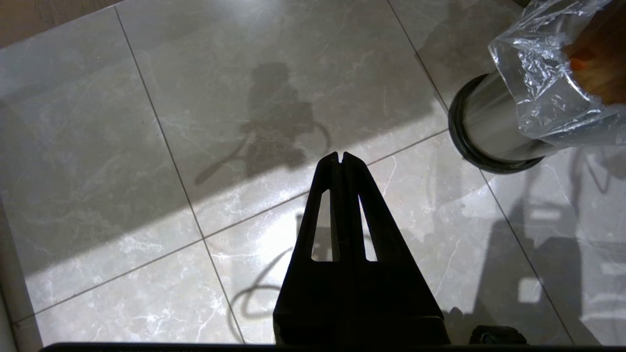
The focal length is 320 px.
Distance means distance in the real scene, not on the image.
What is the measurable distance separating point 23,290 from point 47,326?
0.307 feet

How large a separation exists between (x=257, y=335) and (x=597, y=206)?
0.78 metres

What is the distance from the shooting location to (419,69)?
754 millimetres

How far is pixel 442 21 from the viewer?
30.54 inches

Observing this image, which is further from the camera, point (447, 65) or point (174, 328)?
point (447, 65)

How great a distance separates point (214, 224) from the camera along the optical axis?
0.69m

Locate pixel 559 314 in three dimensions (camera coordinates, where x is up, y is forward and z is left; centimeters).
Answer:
(-27.5, 65.5, -50.8)

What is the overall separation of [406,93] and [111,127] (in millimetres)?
684

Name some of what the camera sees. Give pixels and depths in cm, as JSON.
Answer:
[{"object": "floor", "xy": [122, 122], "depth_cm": 72.9}]

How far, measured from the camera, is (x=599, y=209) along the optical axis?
0.69m

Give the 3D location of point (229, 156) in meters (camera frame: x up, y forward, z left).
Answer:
(0.056, 0.715, 0.186)

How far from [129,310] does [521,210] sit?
0.86 meters

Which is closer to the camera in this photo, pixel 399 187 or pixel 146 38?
pixel 399 187

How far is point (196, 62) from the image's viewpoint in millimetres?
757

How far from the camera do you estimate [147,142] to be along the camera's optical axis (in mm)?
720

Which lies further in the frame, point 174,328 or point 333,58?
point 333,58

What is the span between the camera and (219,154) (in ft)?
2.35

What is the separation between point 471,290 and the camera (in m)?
0.66
